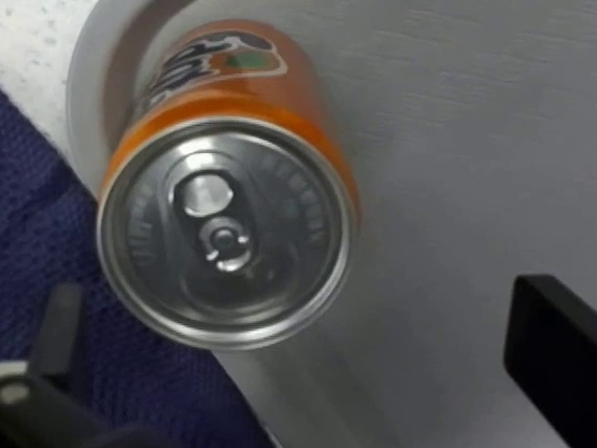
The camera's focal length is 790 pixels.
By my estimate, pixel <280, 282> is sixteen centimetres from the camera.
The nearer to the camera, of pixel <408, 60> and pixel <298, 291>, is pixel <298, 291>.
The distance of pixel <162, 223> from pixel <253, 37> is about eight centimetres.
Pixel <408, 60> and pixel <97, 331> sit about fourteen centimetres from each other.
The camera is separated from pixel <162, 223> by sixteen centimetres.
Pixel <253, 37> sits twenty-two centimetres from the camera.
